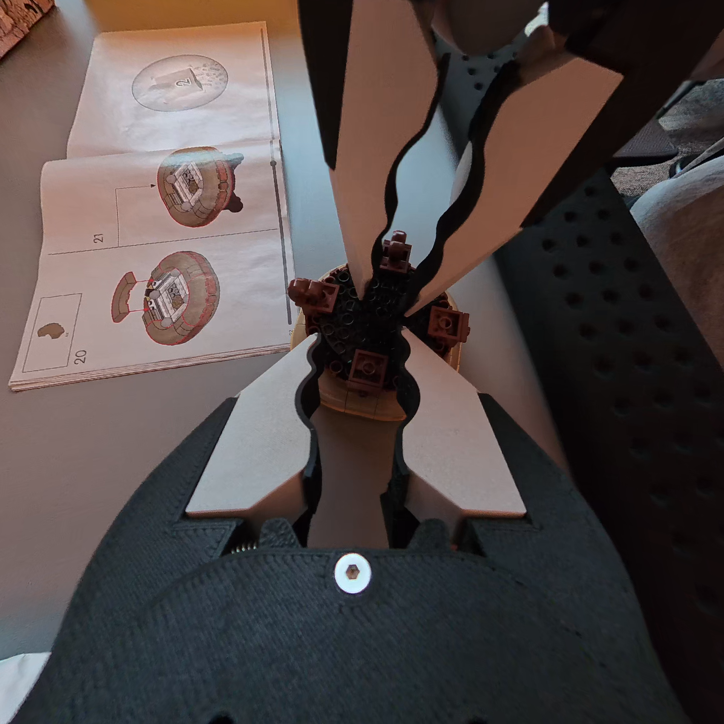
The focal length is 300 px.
[request] Determine whether pixel column 680, row 568 is located at a distance greater than 10 centimeters from the camera.
[reply] yes
[request] Tell me how far into the scene pixel column 359, row 400 sits, measured from the camera. Round it.
[reply] 16 centimeters
[request] Between pixel column 678, row 454 and pixel column 436, row 494, which is nearer the lens?
[reply] pixel column 436, row 494
[request] Any idea how far pixel column 436, row 494 is from pixel column 594, row 250? Round it.
[reply] 22 centimeters
[request] Between pixel column 594, row 250 and pixel column 515, row 486, what's closest to the camera?
[reply] pixel column 515, row 486
[request] Estimate depth: pixel column 681, row 183. Round it.
[reply] 28 centimeters
